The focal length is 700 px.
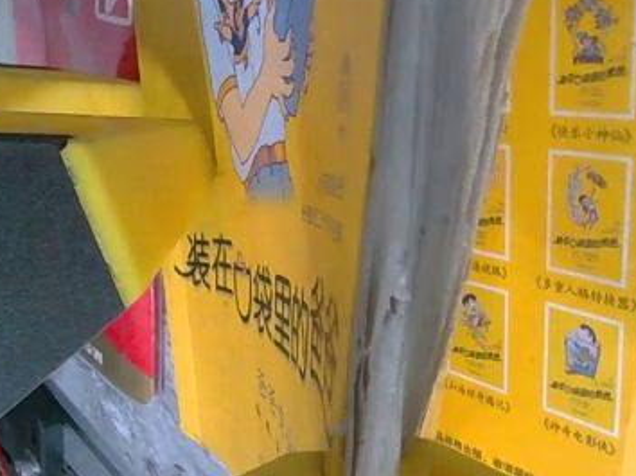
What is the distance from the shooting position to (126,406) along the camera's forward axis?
0.882ft

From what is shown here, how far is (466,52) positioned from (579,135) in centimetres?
4.6

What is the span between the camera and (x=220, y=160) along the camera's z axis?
0.514ft

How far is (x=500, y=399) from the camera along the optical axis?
13.9 centimetres

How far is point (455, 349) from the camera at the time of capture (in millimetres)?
144

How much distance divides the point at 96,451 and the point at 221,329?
0.529 ft

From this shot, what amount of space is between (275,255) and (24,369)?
0.169 feet

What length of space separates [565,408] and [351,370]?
6.8 cm

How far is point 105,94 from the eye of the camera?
0.183 meters

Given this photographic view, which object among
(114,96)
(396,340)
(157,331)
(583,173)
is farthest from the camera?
(157,331)

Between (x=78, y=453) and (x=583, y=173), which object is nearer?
(x=583, y=173)

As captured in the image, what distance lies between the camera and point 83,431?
30.8 cm

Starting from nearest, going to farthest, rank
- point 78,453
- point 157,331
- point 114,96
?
point 114,96 < point 157,331 < point 78,453

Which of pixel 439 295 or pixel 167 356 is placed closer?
pixel 439 295

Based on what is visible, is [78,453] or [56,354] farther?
[78,453]

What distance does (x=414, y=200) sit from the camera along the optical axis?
7.9 cm

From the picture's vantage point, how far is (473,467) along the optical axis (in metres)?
0.083

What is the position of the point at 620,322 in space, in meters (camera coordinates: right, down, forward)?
(0.051, 0.014, 0.117)

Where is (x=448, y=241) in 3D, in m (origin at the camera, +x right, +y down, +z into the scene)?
(0.016, 0.000, 0.084)

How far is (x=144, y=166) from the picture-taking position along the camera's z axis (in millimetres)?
140

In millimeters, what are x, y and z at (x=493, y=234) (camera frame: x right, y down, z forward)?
(33, -1, 131)

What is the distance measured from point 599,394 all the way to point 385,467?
0.199ft
